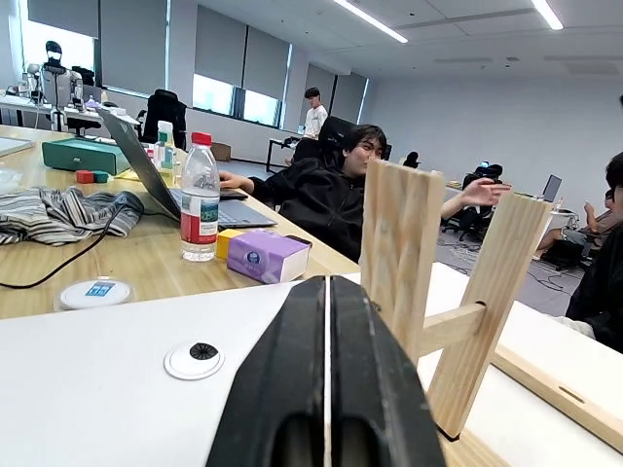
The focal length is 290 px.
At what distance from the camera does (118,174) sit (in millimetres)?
980

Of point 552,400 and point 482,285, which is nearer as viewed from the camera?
point 482,285

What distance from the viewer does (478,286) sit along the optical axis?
10.23 inches

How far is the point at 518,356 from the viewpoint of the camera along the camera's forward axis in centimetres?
42.2

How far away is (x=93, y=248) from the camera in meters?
0.531

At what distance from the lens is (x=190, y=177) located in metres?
0.513

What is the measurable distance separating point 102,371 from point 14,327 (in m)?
0.122

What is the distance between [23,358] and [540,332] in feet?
2.471

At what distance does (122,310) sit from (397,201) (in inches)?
14.93

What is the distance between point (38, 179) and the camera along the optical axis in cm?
79.8

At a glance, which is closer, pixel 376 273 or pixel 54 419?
pixel 376 273

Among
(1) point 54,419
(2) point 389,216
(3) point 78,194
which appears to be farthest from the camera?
(3) point 78,194

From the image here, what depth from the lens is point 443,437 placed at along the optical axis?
0.269 metres

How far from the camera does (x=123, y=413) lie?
10.00 inches

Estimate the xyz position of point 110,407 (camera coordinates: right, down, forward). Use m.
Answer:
(-0.183, 0.131, 0.256)

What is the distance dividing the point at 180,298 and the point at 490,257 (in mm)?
389

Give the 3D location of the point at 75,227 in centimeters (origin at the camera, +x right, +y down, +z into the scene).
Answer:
(-47.2, -5.7, 56.7)

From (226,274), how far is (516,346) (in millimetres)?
515

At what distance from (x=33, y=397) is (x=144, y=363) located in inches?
3.39

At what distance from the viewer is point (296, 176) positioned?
1.377 m

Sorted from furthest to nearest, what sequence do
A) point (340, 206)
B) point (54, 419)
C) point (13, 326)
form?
point (340, 206), point (13, 326), point (54, 419)

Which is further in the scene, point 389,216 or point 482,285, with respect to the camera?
point 482,285

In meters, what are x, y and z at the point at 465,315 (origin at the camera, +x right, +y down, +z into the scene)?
(0.113, 0.047, 0.233)
